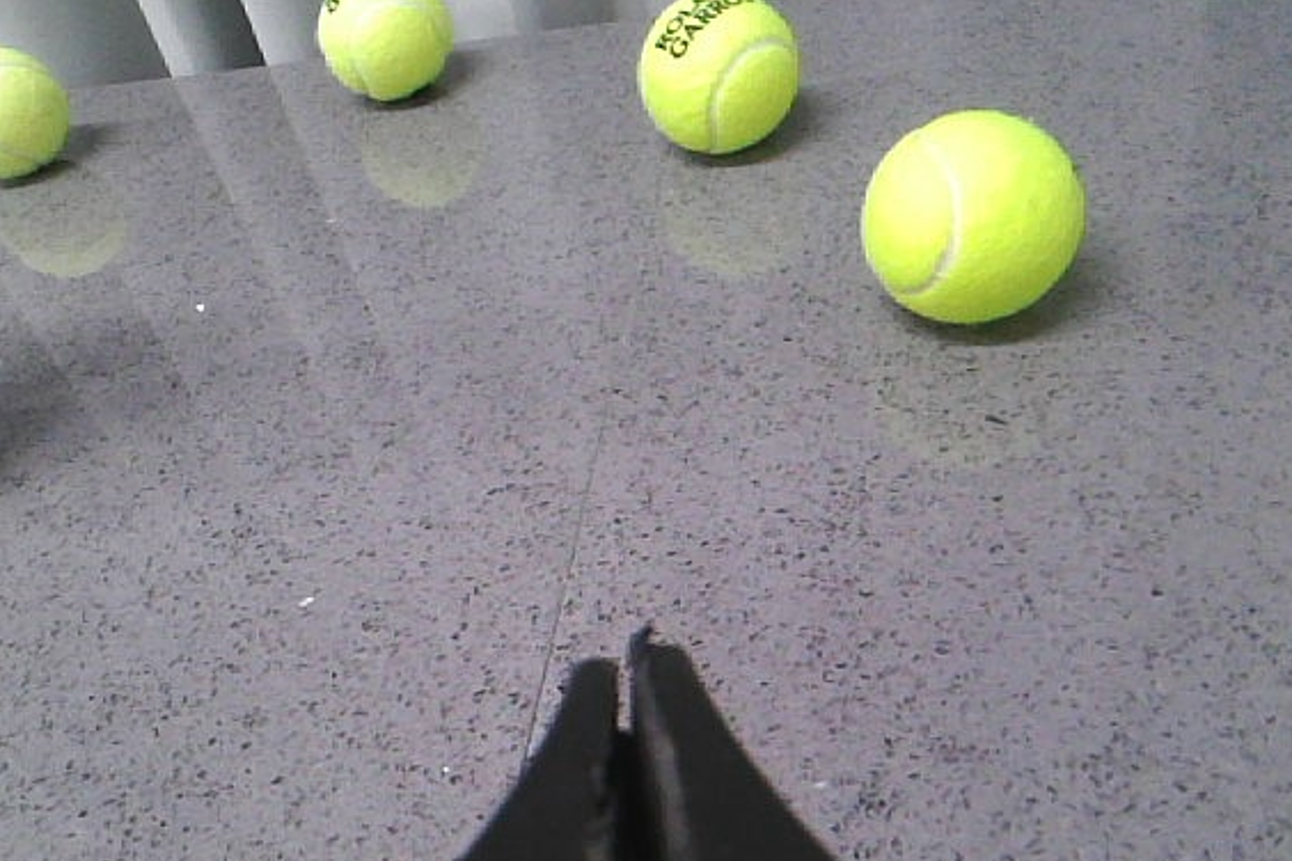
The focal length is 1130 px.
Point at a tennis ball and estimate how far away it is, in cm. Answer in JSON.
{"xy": [977, 202], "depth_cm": 33.4}
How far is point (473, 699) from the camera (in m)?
0.29
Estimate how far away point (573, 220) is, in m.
0.47
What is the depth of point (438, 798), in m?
0.27
